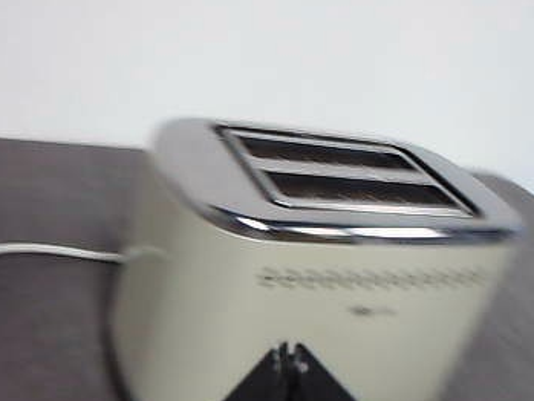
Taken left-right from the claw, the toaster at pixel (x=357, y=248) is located 3.9 centimeters to the right.
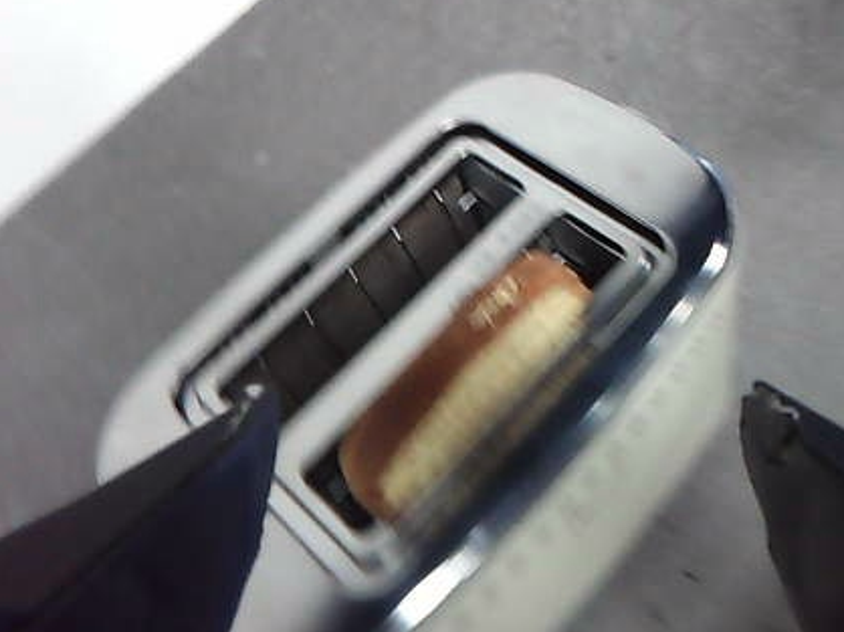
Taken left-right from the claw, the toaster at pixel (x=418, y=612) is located 3.0 centimeters to the left.
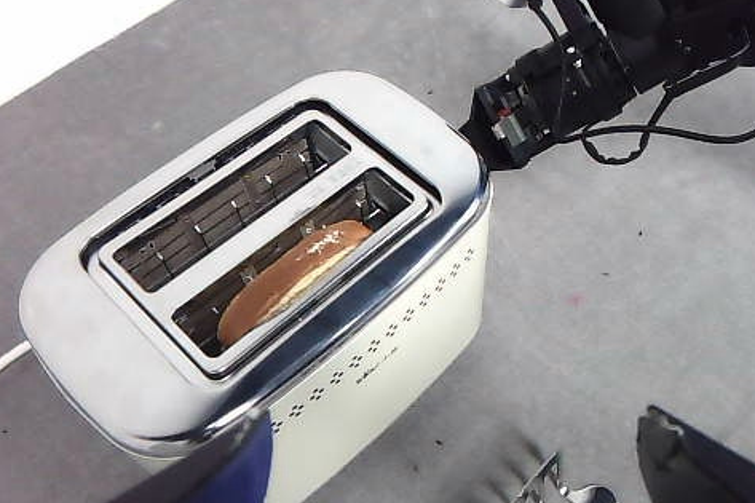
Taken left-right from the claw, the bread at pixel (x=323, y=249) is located 7.2 centimeters to the left.
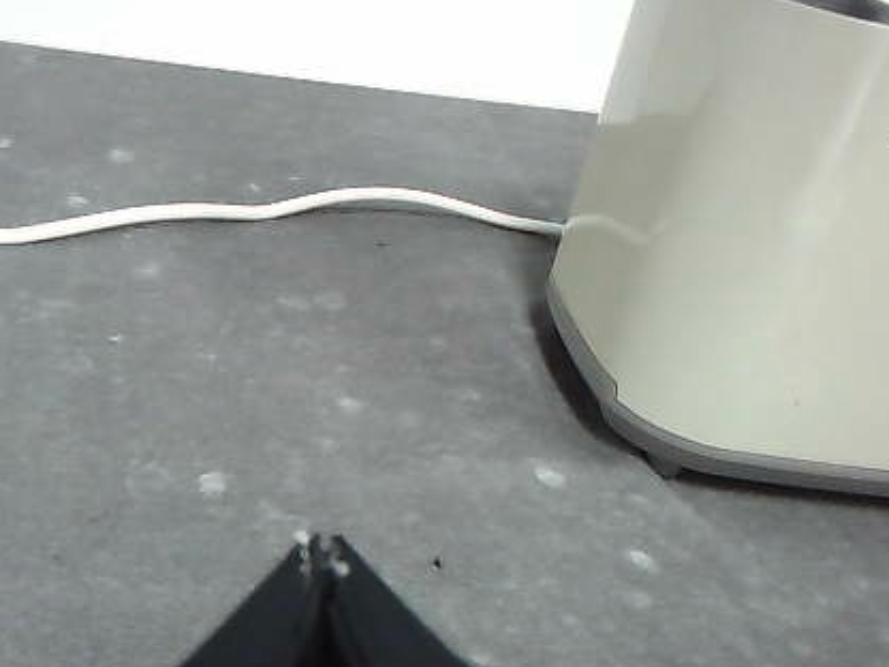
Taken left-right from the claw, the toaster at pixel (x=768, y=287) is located 14.4 centimeters to the right.
